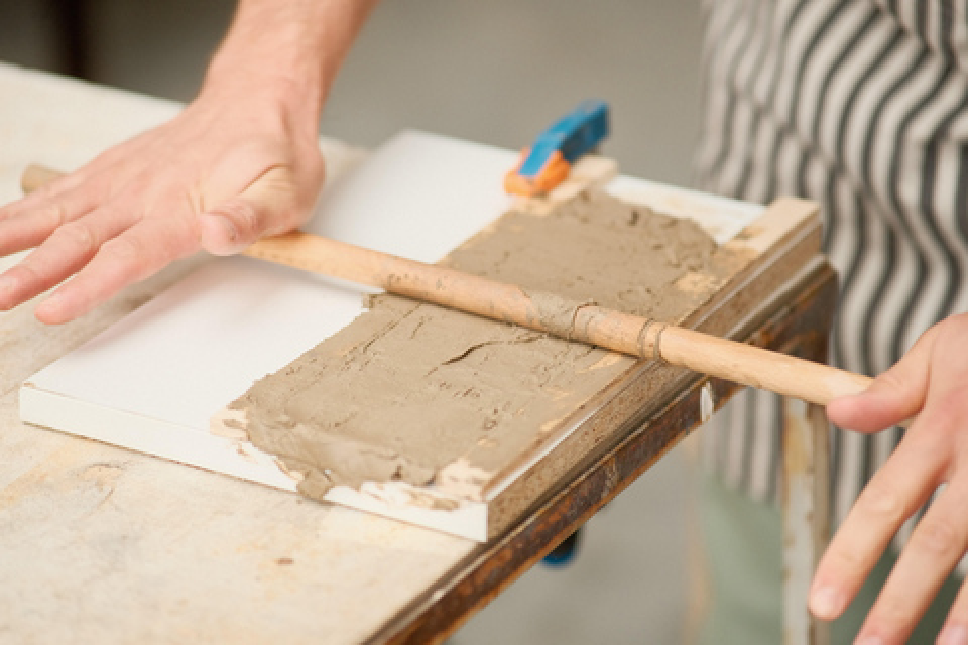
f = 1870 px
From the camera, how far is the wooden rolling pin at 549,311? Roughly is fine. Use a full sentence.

Relative to the camera, the wooden rolling pin at 549,311 sits at a depth of 98 cm.

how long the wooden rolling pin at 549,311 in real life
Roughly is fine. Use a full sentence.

Tip to tip, the wooden rolling pin at 549,311 measures about 45 cm.

